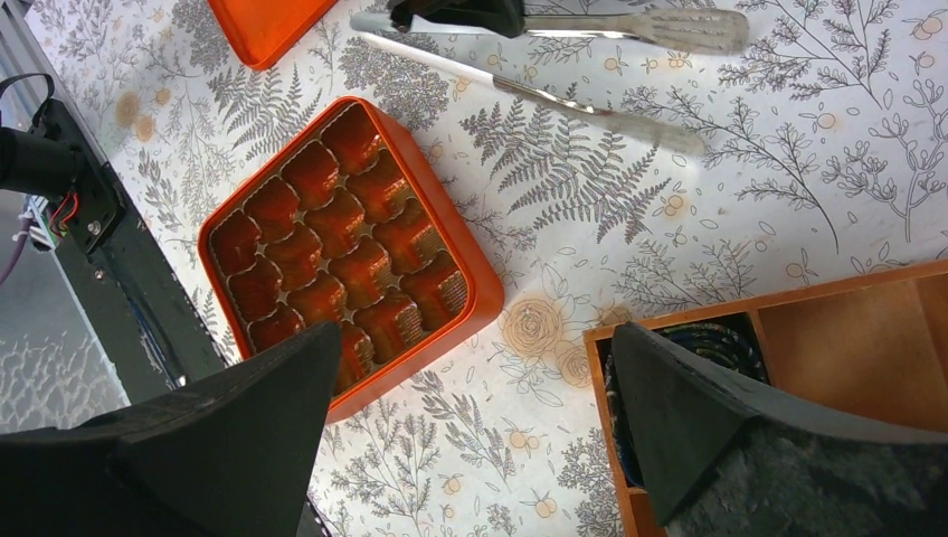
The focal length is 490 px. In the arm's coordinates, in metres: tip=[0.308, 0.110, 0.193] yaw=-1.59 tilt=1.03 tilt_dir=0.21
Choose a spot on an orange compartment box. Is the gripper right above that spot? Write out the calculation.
Orange compartment box: at (337, 243)
Where the gripper would land: (580, 331)
Gap right in the picture ≈ -0.168 m
Gap up in the picture ≈ 0.065 m
Picture right, in the arm's axes = (cos(yaw), sin(yaw)) = (cos(-1.59), sin(-1.59)) = (-0.019, -1.000)
Picture up, in the arm's axes = (-sin(yaw), cos(yaw)) = (1.000, -0.019)
Move = gap right * picture right + gap up * picture up = -0.168 * (-0.019, -1.000) + 0.065 * (1.000, -0.019) = (0.068, 0.167) m
Target = tip + move = (0.308, 0.110) + (0.068, 0.167) = (0.376, 0.277) m
Distance to move = sqrt(0.068^2 + 0.167^2) = 0.180 m
Lined up (within 0.02 m)? 0.180 >= 0.02, so no
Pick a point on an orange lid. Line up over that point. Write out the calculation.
Orange lid: at (265, 25)
Where the gripper would land: (580, 331)
Gap right in the picture ≈ -0.287 m
Gap up in the picture ≈ 0.288 m
Picture right, in the arm's axes = (cos(yaw), sin(yaw)) = (cos(-1.59), sin(-1.59)) = (-0.019, -1.000)
Picture up, in the arm's axes = (-sin(yaw), cos(yaw)) = (1.000, -0.019)
Move = gap right * picture right + gap up * picture up = -0.287 * (-0.019, -1.000) + 0.288 * (1.000, -0.019) = (0.293, 0.282) m
Target = tip + move = (0.308, 0.110) + (0.293, 0.282) = (0.601, 0.392) m
Distance to move = sqrt(0.293^2 + 0.282^2) = 0.407 m
Lined up before the move (within 0.02 m)? 0.407 >= 0.02, so no
